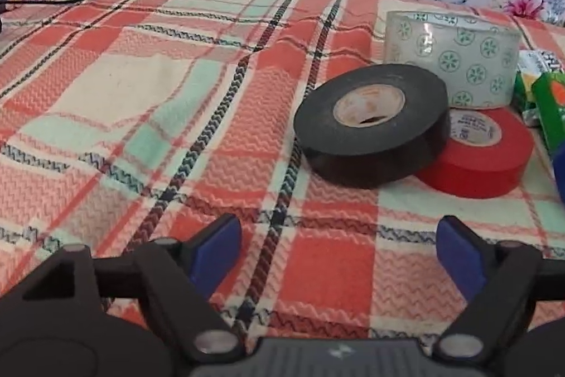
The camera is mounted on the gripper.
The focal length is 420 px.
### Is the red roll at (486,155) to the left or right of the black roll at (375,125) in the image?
right

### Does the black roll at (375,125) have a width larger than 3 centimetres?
yes

